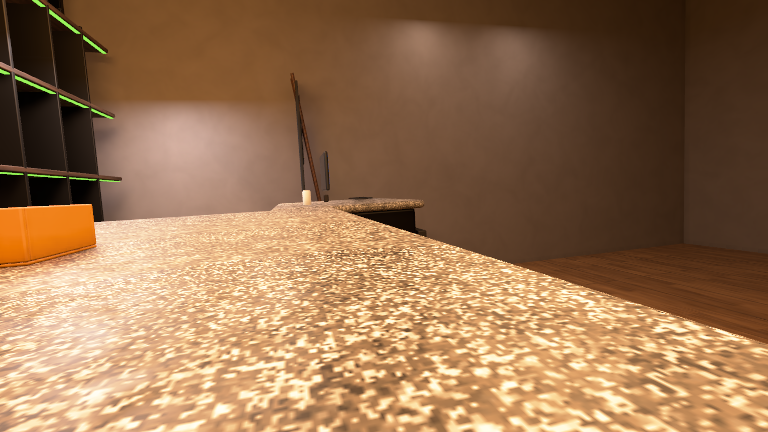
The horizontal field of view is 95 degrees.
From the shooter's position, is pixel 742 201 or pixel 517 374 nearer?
pixel 517 374

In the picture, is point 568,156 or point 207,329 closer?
point 207,329

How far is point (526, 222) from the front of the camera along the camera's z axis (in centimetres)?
495.7

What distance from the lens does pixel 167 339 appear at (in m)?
0.199

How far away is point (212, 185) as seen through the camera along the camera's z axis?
391.0 cm

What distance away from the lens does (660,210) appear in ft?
18.252

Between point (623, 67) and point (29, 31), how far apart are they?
6.653 m

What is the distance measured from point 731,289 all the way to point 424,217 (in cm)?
310.0

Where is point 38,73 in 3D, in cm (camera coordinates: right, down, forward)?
(-244.6, -100.9, 251.8)

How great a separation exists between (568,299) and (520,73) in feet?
17.282

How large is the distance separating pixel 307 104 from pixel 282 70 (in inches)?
17.81

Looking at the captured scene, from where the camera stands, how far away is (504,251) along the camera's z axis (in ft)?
16.057

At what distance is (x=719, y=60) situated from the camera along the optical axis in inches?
200.13

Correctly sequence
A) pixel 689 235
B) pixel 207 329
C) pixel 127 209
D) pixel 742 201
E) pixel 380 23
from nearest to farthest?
pixel 207 329
pixel 127 209
pixel 380 23
pixel 742 201
pixel 689 235

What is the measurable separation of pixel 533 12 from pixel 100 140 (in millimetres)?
5412

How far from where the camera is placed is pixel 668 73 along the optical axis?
17.866 feet

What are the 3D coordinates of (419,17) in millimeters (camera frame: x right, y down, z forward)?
(439, -2453, 4396)

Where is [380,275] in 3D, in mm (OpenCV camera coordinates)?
(-3, 54, 320)

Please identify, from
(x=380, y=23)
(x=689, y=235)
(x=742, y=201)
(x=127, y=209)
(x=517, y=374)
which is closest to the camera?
(x=517, y=374)

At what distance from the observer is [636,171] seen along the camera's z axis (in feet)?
17.709

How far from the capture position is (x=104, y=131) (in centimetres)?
362.5

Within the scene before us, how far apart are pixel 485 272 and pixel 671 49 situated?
717.5 cm

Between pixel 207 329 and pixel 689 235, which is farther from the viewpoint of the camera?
pixel 689 235
